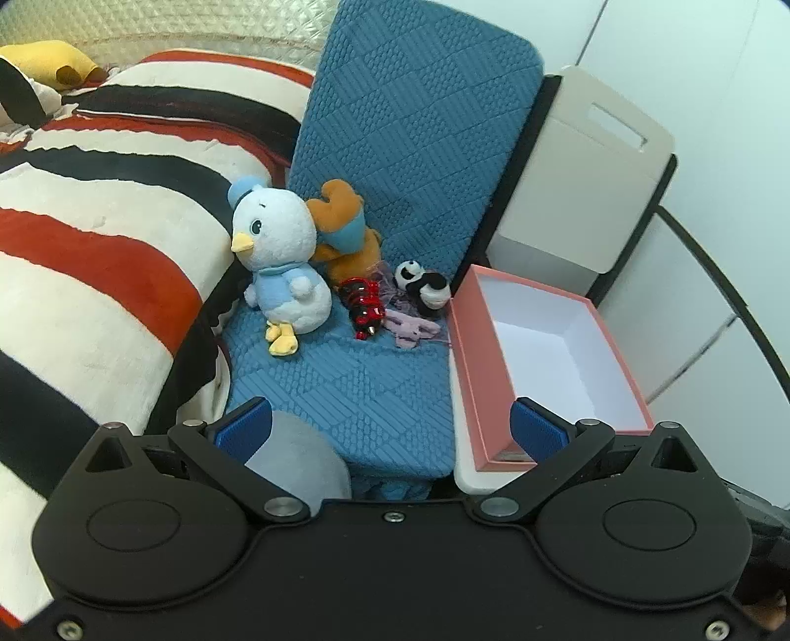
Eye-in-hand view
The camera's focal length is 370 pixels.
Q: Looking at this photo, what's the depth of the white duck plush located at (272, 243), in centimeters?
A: ~49.9 cm
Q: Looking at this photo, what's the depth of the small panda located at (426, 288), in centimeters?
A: ~67.2 cm
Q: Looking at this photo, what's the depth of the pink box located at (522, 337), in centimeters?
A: ~72.2 cm
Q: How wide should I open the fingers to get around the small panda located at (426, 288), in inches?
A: ~2.8 in
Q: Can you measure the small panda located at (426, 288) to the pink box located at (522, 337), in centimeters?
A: ~22.8 cm
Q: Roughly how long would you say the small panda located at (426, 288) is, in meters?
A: ~0.107 m
